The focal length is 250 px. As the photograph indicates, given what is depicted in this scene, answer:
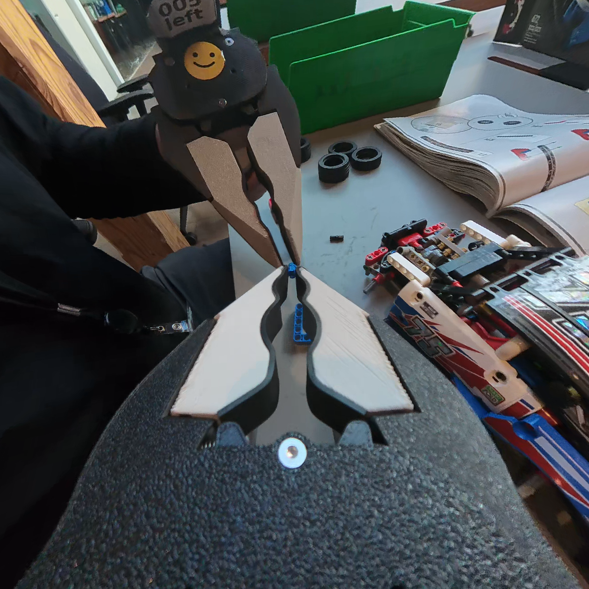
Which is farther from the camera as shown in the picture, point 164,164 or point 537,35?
point 537,35

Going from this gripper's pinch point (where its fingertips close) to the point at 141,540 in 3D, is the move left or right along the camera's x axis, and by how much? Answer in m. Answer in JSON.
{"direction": "left", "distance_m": 0.025}

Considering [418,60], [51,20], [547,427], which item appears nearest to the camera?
[547,427]

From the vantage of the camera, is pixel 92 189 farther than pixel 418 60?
No

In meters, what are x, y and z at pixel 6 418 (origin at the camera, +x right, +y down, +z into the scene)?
(-0.175, 0.076, 0.150)

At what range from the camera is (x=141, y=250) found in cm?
96.1

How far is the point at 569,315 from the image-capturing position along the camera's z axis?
5.02 inches

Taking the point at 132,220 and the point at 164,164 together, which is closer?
the point at 164,164

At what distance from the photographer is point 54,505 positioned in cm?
16.8

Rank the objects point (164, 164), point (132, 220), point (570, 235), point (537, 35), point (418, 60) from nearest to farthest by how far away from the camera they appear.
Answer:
point (570, 235)
point (164, 164)
point (418, 60)
point (537, 35)
point (132, 220)

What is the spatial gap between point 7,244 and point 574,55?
845 mm

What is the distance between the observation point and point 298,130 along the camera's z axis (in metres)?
0.164

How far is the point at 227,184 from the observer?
0.160 metres

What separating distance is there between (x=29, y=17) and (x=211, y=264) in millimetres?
783

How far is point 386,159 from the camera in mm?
363

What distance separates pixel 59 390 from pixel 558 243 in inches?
16.51

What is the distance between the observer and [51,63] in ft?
1.993

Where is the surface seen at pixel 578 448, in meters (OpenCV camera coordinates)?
(0.133, 0.072, 0.116)

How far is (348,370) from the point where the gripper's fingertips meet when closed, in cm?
8.8

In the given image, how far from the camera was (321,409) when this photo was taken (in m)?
0.074

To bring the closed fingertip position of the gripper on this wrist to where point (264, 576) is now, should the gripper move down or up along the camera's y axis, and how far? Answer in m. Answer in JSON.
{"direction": "down", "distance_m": 0.056}

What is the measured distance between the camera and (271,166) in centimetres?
16.2

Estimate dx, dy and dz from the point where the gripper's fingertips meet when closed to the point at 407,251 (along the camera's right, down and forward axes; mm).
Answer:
(98, -23, 59)

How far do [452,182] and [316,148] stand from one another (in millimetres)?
224

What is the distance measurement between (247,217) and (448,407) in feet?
0.465

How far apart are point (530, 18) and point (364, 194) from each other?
0.582m

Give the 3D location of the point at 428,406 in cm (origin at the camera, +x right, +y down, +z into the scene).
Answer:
(3.5, 2.9, 6.5)
